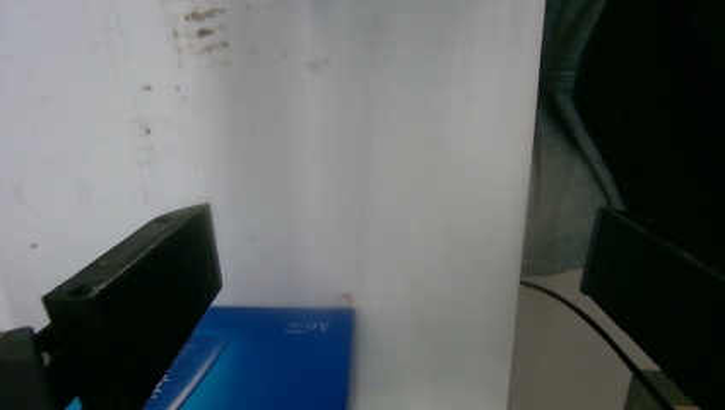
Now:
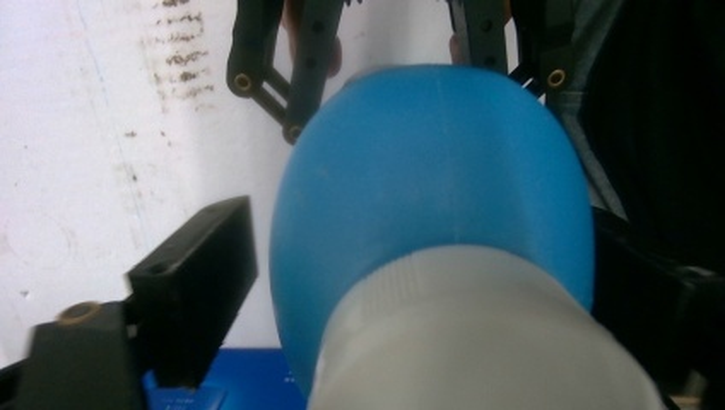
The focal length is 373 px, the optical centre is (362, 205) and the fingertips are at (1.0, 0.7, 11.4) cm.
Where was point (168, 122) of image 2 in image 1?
[183, 76]
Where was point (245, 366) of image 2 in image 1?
[240, 320]
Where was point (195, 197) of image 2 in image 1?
[206, 152]
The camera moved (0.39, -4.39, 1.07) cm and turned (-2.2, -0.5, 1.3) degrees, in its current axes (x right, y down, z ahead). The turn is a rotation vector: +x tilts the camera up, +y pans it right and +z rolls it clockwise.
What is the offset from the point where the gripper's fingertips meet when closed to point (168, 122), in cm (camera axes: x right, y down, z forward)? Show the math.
Same point in image 1: (183, 76)
Lens distortion: small
Corrected for the turn = (183, 76) rotated by (2.2, 0.5, -1.3) degrees = (181, 64)
Disparity in y = 64 - 122 = -58 px
Pixels from centre = 64 - 205 = -141 px
Depth = (focal length * move down - pixels from centre * move ahead) / disparity = (373 * (-4.39) - (-141) * 1.07) / (-58) = (-1637.47 - (-150.87)) / (-58) = -1486.6 / (-58) = 25.6 cm
Right of the camera ≈ -13.4 cm
Down from the camera ≈ -5.8 cm
Offset = (right, down, depth) - fingertips = (-13.4, -5.8, 25.6) - (1.0, 0.7, 11.4) = (-14.4, -6.5, 14.2) cm
Between the fingers? no
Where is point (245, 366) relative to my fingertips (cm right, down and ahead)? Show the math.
Same point in image 1: (240, 320)
Lens distortion: small
Corrected for the turn = (240, 320) rotated by (2.2, 0.5, -1.3) degrees = (247, 307)
Disparity in y = 307 - 366 = -59 px
Pixels from centre = 307 - 205 = 102 px
Depth = (focal length * move down - pixels from centre * move ahead) / disparity = (373 * (-4.39) - 102 * 1.07) / (-59) = (-1637.47 - 109.14) / (-59) = -1746.61 / (-59) = 29.6 cm
Right of the camera ≈ -9.4 cm
Down from the camera ≈ 13.0 cm
Offset = (right, down, depth) - fingertips = (-9.4, 13.0, 29.6) - (1.0, 0.7, 11.4) = (-10.4, 12.3, 18.2) cm
Between the fingers? no
